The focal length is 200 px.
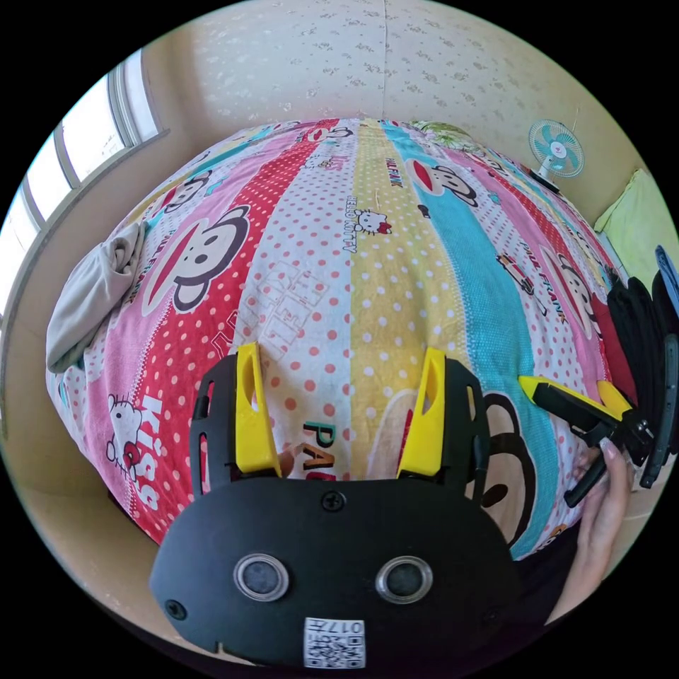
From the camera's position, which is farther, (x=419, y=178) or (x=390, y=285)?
(x=419, y=178)

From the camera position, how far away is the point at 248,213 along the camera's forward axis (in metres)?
0.218

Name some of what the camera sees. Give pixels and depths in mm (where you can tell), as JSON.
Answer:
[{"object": "white shirt", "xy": [93, 291]}, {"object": "cartoon bedsheet", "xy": [396, 283], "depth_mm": 162}]

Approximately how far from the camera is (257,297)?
0.522ft

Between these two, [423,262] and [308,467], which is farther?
[423,262]

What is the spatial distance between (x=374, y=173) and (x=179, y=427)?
1.453ft

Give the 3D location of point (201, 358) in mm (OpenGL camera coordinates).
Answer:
(-113, -10, -137)

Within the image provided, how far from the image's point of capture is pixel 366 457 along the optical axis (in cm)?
11.1

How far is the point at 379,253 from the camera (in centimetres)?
17.8

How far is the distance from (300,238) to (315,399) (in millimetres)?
161

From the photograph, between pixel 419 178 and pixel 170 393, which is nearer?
pixel 170 393

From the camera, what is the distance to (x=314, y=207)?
214 mm

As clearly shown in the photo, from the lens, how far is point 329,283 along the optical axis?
16.3cm

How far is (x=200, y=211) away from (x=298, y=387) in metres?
0.368

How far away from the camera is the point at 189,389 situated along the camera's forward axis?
0.418ft

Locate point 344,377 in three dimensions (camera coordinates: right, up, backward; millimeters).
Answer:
(2, -20, -131)

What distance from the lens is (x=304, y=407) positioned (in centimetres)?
12.3

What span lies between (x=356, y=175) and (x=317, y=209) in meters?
0.143
